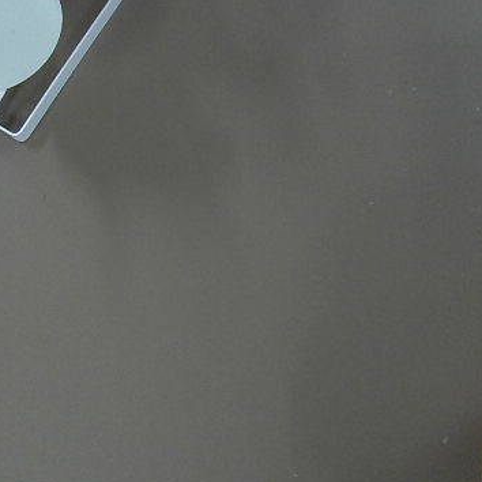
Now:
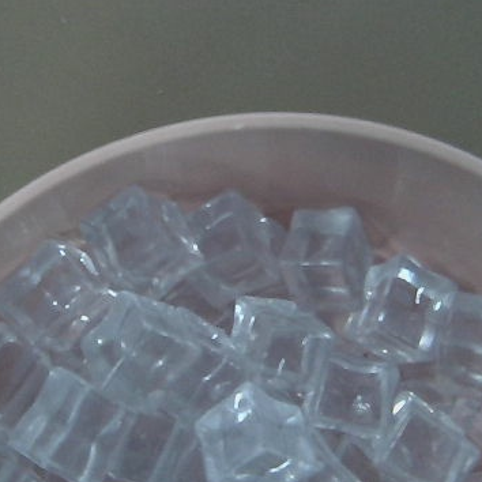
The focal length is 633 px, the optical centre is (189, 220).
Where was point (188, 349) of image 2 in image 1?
out of view
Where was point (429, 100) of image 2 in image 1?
out of view
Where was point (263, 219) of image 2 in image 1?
out of view
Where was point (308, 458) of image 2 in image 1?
out of view
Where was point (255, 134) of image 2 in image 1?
out of view
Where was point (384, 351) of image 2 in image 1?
out of view
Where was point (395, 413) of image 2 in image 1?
out of view
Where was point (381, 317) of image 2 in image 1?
out of view
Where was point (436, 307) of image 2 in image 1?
out of view
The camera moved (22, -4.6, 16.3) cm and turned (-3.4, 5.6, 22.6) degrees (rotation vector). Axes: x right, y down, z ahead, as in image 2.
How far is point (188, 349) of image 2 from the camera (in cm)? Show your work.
Same point in image 1: out of view, so can't triangulate
Depth by eye ≈ 17.4 cm
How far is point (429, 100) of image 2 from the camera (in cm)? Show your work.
Same point in image 1: out of view, so can't triangulate
Depth by eye ≈ 24.1 cm
